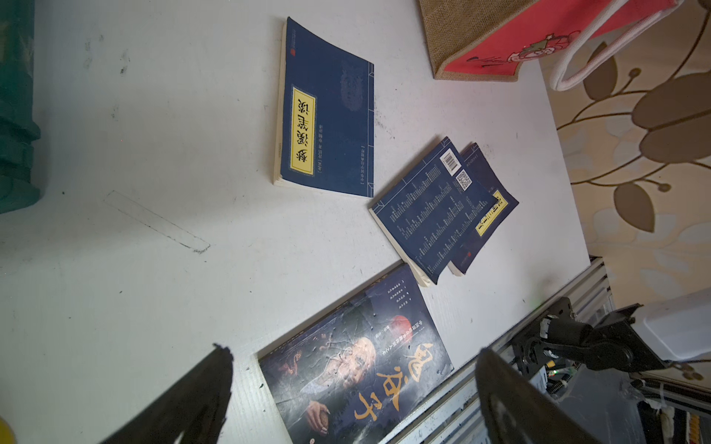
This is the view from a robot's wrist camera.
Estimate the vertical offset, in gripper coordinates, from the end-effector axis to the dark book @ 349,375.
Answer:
18.7 cm down
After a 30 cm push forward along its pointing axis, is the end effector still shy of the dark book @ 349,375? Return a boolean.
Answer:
False
